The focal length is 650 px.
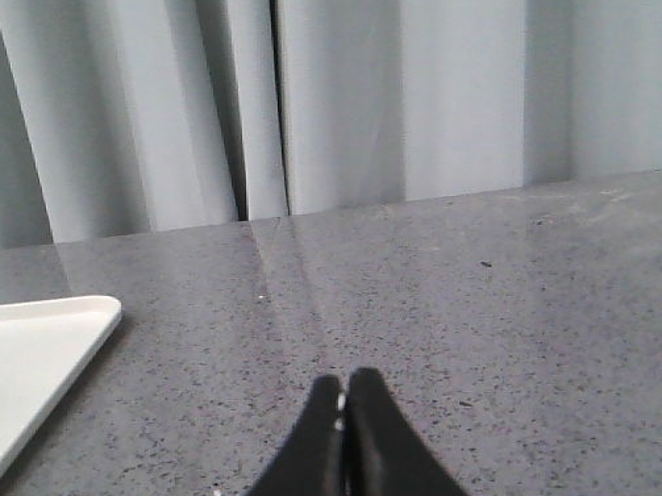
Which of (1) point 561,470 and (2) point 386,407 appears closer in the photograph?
(2) point 386,407

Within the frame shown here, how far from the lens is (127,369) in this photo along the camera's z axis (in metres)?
0.381

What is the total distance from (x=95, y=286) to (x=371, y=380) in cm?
45.9

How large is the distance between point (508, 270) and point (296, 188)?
0.862 feet

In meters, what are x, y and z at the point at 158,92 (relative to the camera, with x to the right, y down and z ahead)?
(-0.161, -0.145, 0.610)

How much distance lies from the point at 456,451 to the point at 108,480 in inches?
5.89

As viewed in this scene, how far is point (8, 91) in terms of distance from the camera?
2.142ft

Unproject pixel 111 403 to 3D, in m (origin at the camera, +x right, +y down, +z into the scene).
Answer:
(-0.116, 0.082, 0.346)

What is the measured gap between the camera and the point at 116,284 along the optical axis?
1.697ft

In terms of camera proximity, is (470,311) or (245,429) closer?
(245,429)

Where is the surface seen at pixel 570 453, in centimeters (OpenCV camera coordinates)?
(9.7, 8.3, 26.3)

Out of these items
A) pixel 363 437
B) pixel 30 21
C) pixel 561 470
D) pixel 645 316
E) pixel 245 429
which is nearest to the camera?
pixel 363 437

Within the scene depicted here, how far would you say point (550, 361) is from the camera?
0.330 m

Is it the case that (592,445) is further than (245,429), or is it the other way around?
(245,429)

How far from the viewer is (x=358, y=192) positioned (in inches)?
26.27

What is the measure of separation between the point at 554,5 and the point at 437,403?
0.451m

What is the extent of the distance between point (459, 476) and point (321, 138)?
42.1 cm

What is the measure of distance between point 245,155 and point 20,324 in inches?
10.37

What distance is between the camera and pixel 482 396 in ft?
1.009

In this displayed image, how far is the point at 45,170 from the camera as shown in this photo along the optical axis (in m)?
0.640

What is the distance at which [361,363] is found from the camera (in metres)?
0.352

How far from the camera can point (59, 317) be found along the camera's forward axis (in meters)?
0.456

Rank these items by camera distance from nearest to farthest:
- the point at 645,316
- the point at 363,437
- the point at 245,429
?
1. the point at 363,437
2. the point at 245,429
3. the point at 645,316
